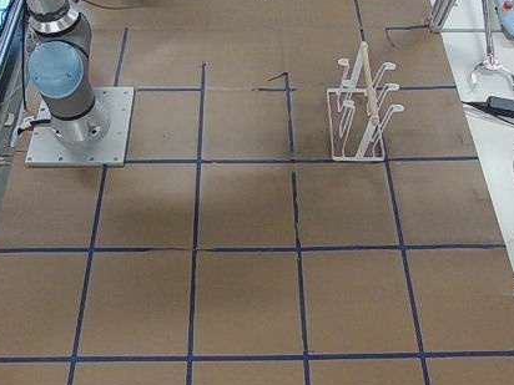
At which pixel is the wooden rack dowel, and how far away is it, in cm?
(372, 107), 104.1 cm
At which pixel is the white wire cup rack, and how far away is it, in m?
(357, 122), 1.225 m
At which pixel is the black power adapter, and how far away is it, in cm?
(512, 107), 133.2 cm
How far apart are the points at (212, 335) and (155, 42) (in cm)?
87.9
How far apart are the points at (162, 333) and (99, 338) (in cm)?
13.3
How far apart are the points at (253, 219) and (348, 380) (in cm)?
40.2
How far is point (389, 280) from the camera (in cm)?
102.3
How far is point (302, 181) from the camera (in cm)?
114.6
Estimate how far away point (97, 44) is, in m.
1.39
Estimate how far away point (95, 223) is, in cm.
109.7
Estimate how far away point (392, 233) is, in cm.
107.6
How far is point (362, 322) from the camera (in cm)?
97.8
